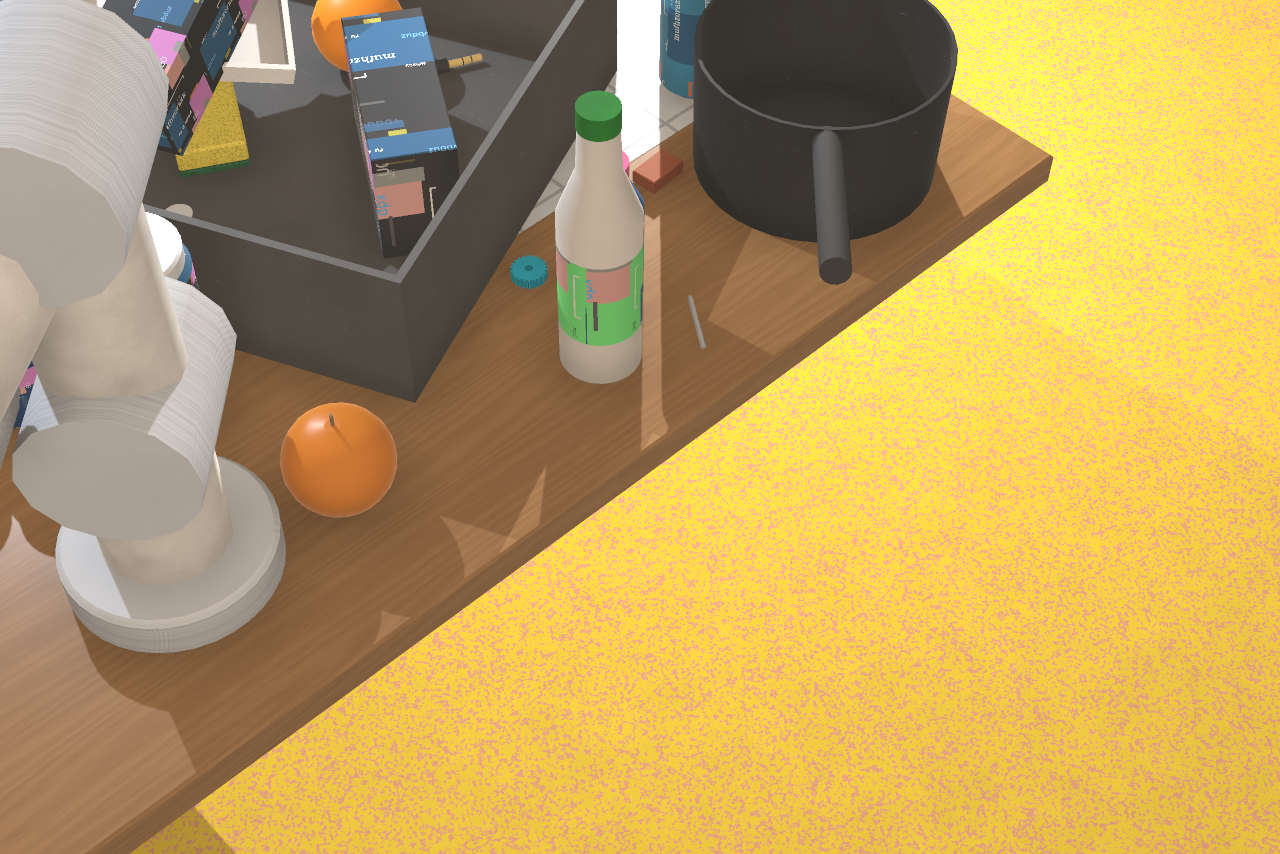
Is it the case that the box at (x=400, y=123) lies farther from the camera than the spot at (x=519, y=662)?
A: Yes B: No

B

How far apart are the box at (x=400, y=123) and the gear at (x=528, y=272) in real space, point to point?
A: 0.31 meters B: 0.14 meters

B

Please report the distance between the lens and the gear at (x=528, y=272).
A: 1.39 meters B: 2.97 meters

A

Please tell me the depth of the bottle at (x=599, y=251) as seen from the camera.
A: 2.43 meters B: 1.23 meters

B

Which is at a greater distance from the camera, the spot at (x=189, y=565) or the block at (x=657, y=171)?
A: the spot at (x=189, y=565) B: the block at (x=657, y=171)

B

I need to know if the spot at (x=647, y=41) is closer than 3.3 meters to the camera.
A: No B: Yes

B

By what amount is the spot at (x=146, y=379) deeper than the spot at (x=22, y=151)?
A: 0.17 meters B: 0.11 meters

A

